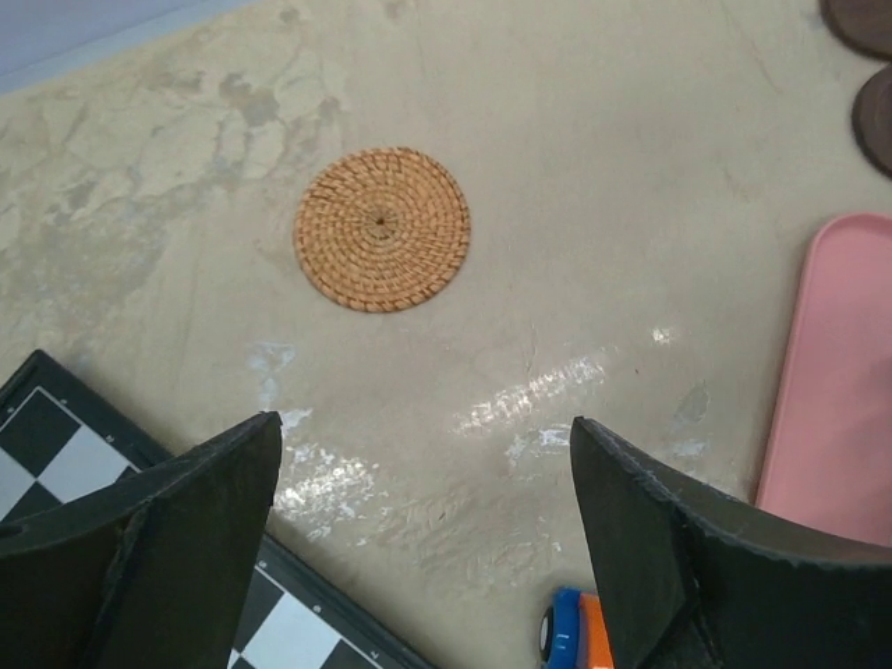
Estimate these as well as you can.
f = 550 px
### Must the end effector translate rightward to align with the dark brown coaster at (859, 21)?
Yep.

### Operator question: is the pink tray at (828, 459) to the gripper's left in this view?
Nope.

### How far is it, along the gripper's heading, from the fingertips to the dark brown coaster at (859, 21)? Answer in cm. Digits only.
30.5

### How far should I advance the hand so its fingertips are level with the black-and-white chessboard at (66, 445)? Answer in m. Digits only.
0.070

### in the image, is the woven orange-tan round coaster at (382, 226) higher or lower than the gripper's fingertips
Higher.

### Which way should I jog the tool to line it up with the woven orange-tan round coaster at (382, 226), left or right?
left

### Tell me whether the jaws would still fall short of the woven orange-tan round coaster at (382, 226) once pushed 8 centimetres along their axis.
Yep.

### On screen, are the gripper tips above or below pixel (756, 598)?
Above.

